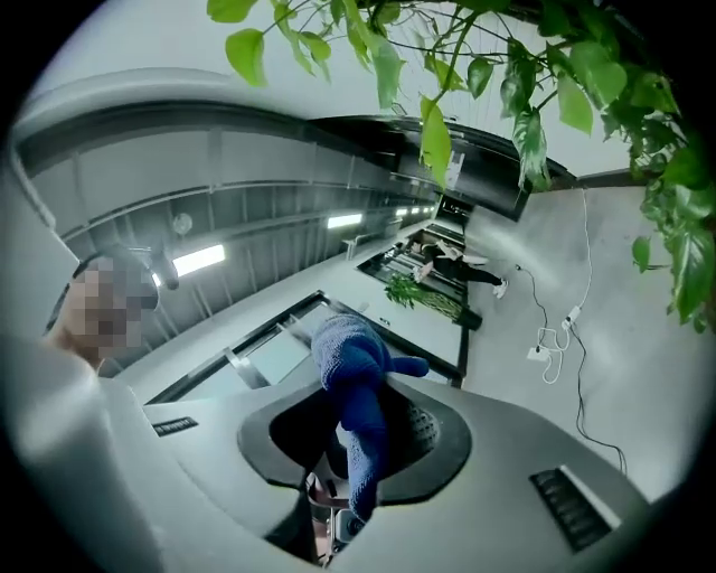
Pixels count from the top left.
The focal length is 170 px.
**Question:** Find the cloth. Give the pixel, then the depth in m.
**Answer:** (352,368), 0.08 m

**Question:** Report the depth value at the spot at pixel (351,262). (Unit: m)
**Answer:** 4.37 m

